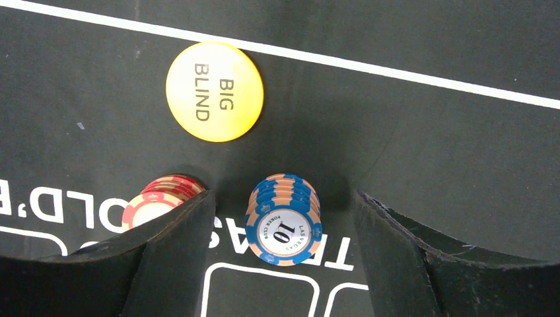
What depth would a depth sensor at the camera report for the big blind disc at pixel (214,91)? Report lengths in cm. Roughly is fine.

Estimated at 14 cm.

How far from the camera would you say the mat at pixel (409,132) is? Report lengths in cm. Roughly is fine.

It's roughly 15 cm from the lens.

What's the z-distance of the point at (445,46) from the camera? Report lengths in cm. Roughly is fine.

Looks like 14 cm.

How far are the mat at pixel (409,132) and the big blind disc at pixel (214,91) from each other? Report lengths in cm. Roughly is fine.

The distance is about 10 cm.

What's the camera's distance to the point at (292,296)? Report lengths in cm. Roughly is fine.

Depth: 18 cm.

